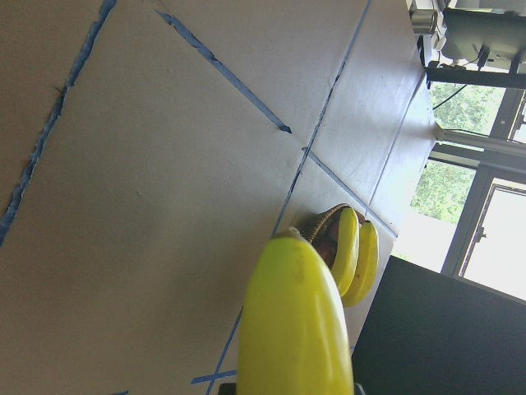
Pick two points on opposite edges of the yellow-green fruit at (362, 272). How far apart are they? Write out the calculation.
Physical span ≈ 15.2 cm
Edge pixels: (354, 305), (374, 228)
Span in pixels = sqrt((374 - 354)^2 + (305 - 228)^2) = 80 px
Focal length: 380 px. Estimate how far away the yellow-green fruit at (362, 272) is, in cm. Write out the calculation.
Depth = focal length * physical span / span in pixels = 380 * 15.2 / 80 = 72.2 cm
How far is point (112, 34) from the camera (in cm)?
31.9
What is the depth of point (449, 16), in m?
0.931
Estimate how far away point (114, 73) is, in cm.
33.1
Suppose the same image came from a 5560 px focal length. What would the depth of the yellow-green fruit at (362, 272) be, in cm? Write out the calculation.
Depth = focal length * physical span / span in pixels = 5560 * 15.2 / 80 = 1056.4 cm
